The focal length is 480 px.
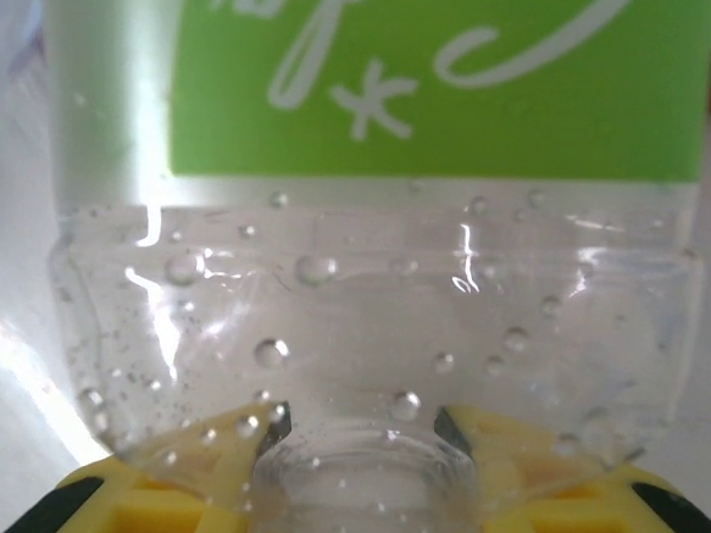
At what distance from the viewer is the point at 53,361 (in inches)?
5.39

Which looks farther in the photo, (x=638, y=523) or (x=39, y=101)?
(x=39, y=101)

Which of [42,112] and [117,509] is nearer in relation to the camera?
[117,509]

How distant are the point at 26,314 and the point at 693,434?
0.210 m

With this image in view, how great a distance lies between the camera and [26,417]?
0.445ft

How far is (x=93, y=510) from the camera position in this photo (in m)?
0.058

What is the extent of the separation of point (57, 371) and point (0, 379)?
1.5 cm

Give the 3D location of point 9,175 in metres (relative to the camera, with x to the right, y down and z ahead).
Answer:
(-0.100, -0.026, 0.137)

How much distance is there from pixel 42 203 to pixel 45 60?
4.2 centimetres

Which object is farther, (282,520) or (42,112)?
(42,112)

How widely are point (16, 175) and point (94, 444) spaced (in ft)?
0.266

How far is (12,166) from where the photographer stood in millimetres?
137

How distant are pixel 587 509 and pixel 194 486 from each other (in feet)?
0.161

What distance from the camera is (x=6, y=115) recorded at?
138 mm

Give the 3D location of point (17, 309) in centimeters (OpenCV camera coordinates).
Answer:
(-9.6, 1.2, 13.6)

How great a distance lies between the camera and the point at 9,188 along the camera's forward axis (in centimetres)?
13.7

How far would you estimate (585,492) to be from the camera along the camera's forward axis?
62mm

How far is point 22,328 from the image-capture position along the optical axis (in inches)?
5.36

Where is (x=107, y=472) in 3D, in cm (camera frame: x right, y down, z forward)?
(-3.4, 2.9, 6.7)

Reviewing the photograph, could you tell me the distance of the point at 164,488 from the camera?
6.3 cm

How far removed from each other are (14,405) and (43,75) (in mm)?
96
